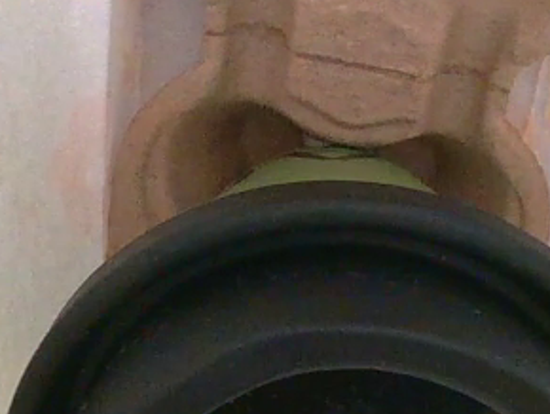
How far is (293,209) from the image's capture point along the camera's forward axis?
8.5 cm

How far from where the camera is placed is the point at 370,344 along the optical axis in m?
0.07

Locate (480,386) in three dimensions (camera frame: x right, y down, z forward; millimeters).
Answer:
(20, 18, 72)

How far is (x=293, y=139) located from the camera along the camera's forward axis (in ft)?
0.56

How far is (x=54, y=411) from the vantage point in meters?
0.10

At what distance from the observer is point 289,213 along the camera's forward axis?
85 millimetres

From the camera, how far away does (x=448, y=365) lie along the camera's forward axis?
0.235 feet

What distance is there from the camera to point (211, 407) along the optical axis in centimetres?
7.3

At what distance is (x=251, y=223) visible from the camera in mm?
85

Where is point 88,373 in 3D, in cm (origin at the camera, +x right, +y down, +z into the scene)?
(-2.3, 2.1, 9.3)

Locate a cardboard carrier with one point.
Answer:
(378, 25)

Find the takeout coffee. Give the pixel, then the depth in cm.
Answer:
(340,369), 7.4 cm
